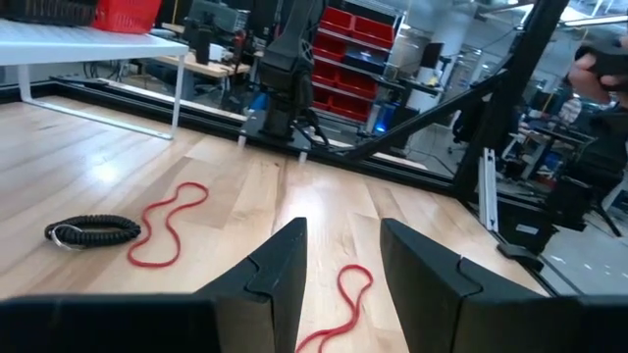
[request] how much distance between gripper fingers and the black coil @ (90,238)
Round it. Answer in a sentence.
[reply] The black coil @ (90,238) sits 22 centimeters from the gripper's fingertips.
